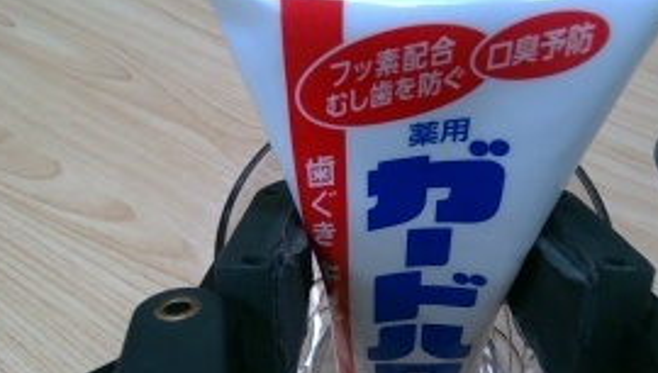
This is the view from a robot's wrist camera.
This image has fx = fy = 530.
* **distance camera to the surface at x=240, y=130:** 26 cm
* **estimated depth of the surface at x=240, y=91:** 28 cm
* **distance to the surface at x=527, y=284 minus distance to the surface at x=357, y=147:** 2 cm
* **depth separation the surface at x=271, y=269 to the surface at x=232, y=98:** 20 cm
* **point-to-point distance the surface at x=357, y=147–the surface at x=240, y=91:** 22 cm
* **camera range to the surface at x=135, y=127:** 27 cm
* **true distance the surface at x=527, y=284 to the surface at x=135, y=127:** 23 cm
